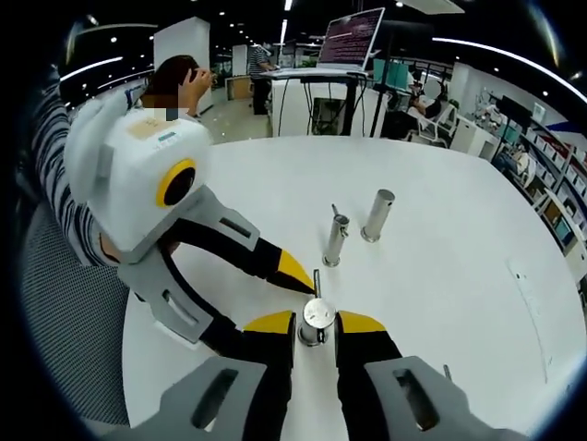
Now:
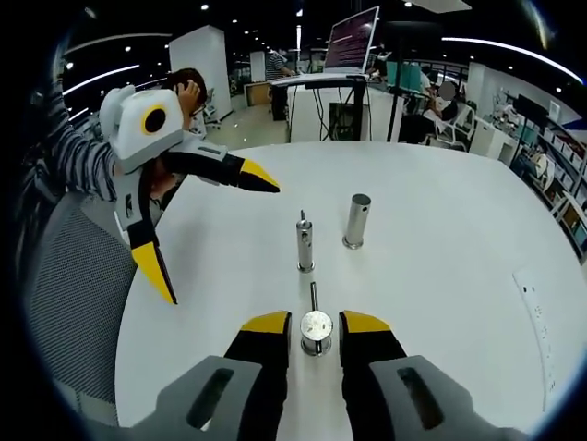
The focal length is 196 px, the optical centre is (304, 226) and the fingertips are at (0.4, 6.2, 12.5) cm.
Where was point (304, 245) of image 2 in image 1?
[340, 238]
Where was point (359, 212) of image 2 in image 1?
[383, 207]
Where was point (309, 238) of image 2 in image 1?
[346, 231]
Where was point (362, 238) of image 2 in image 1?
[380, 232]
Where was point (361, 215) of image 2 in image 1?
[384, 210]
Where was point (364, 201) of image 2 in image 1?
[389, 196]
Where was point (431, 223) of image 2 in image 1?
[433, 217]
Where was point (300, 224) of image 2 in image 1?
[338, 218]
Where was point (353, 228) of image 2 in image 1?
[374, 222]
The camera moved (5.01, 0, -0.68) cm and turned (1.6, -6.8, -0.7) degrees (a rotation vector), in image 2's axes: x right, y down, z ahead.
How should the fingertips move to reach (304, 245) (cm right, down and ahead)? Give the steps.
Match in image 1: (340, 238)
Lens distortion: small
Without the rotation = (340, 238) rotated by (-1.6, 6.8, 0.7) degrees = (365, 245)
Shift in x = 365 - 304 = 61 px
Pixels from centre = 365 - 304 = 61 px
Depth = (focal length * move right - pixels from centre * move ahead) / shift = (196 * 5.01 - 61 * (-0.68)) / 61 = (981.96 - (-41.48)) / 61 = 1023.44 / 61 = 16.8 cm
Right of the camera = (x - centre x) * depth / focal length = (304 - 304) * 16.8 / 196 = 0.0 cm
Down from the camera = (y - centre y) * depth / focal length = (245 - 226) * 16.8 / 196 = 1.6 cm
From the fingertips = (right, down, depth) - fingertips = (0.0, 1.6, 16.8) - (0.4, 6.2, 12.5) = (-0.4, -4.6, 4.3) cm
Between the fingers? no
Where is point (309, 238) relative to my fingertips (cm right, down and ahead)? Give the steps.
Match in image 1: (346, 231)
Lens distortion: small
Without the rotation = (346, 231) rotated by (-1.6, 6.8, 0.7) degrees = (371, 237)
Shift in x = 371 - 309 = 62 px
Pixels from centre = 371 - 304 = 67 px
Depth = (focal length * move right - pixels from centre * move ahead) / shift = (196 * 5.01 - 67 * (-0.68)) / 62 = (981.96 - (-45.56)) / 62 = 1027.52 / 62 = 16.6 cm
Right of the camera = (x - centre x) * depth / focal length = (309 - 304) * 16.6 / 196 = 0.4 cm
Down from the camera = (y - centre y) * depth / focal length = (238 - 226) * 16.6 / 196 = 1.0 cm
From the fingertips = (right, down, depth) - fingertips = (0.4, 1.0, 16.6) - (0.4, 6.2, 12.5) = (0.0, -5.2, 4.1) cm
Between the fingers? no
